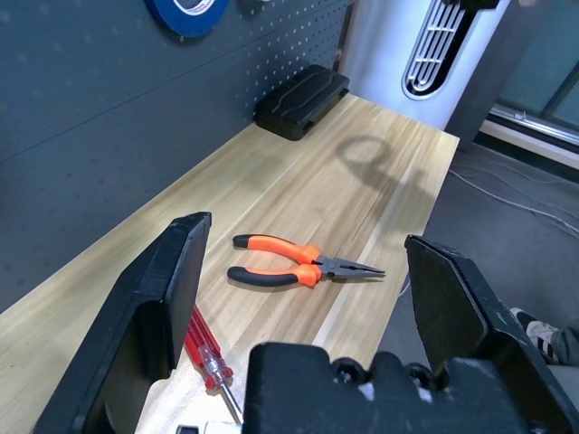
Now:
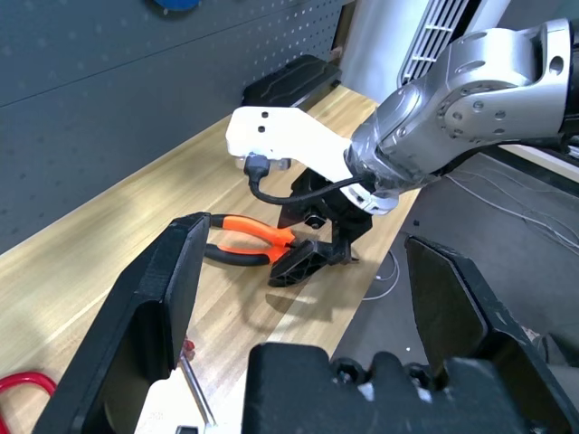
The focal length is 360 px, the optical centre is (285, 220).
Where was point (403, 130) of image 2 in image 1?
moved
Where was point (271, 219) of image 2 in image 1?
[294, 235]
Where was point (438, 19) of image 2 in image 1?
[440, 20]
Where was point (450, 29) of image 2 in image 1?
[453, 29]
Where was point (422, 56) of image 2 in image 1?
[425, 57]
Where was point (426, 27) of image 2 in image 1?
[428, 29]
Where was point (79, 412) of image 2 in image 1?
on the gripper
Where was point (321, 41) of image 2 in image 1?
[326, 49]
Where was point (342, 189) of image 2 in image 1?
moved
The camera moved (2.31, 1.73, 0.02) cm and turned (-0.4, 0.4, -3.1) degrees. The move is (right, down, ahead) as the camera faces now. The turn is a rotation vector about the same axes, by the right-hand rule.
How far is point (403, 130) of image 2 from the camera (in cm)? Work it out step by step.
Match in image 1: it moved, so can't triangulate
Estimated depth ≈ 22.8 cm
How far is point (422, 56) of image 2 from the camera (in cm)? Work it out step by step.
Match in image 1: (425, 57)
Lens distortion: small
Without the rotation = (425, 57) rotated by (0.4, -0.4, 3.1) degrees = (431, 62)
Shift in x = 431 - 422 = 9 px, too small to triangulate
Estimated depth ≈ 85.0 cm
